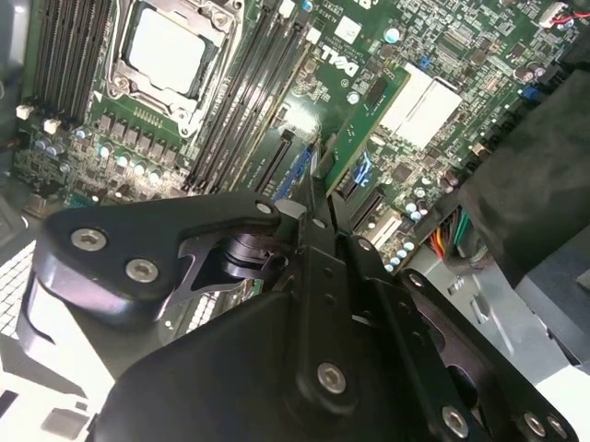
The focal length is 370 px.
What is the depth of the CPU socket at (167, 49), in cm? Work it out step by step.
Actual size ≈ 7.0 cm
Edge pixels: (124, 30), (224, 75)
Apparent size = √((224 - 124)² + (75 - 30)²) = 110 px
Distance from the camera = focal length × actual size / apparent size = 370 × 7.0 / 110 = 23.5 cm
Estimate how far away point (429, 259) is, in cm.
28.6
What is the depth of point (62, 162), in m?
0.295
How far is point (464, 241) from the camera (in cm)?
24.7
